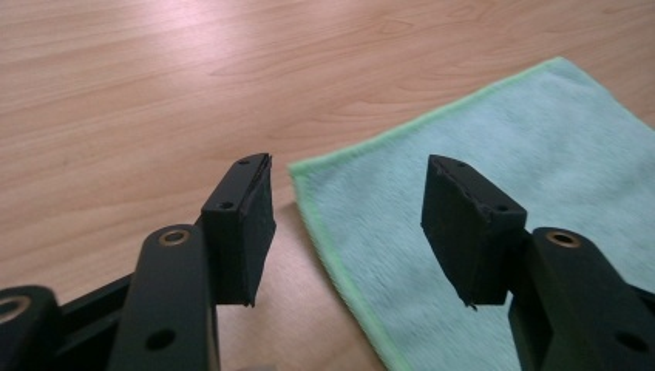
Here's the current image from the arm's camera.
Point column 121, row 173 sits 0.153 metres from the camera.
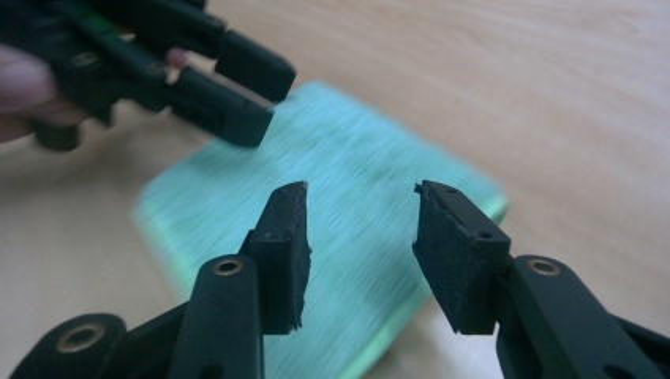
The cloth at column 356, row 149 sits 0.163 metres from the camera.
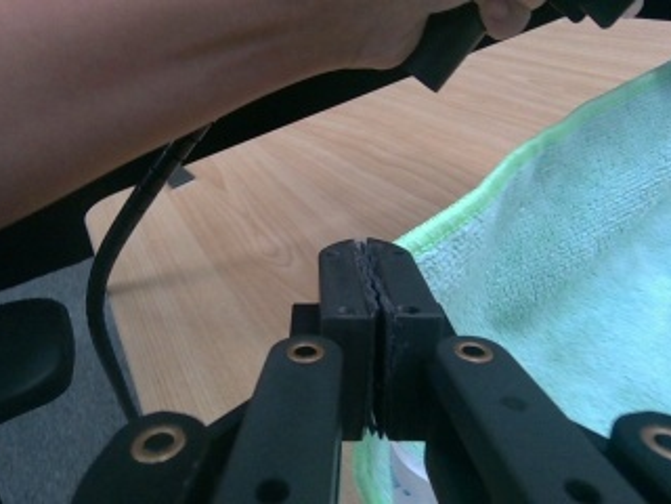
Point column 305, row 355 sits 0.070 metres from the camera.
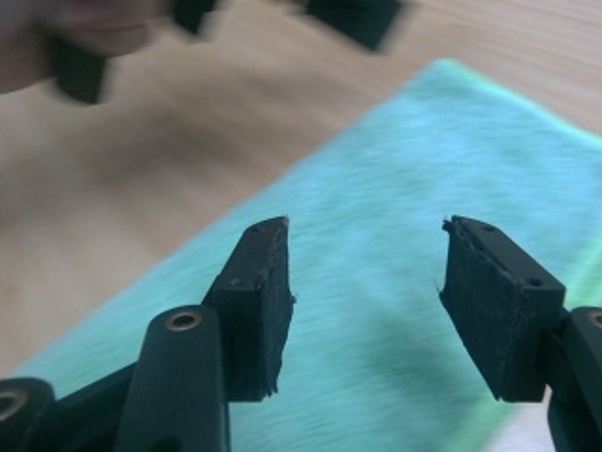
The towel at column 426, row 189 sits 0.183 metres from the camera.
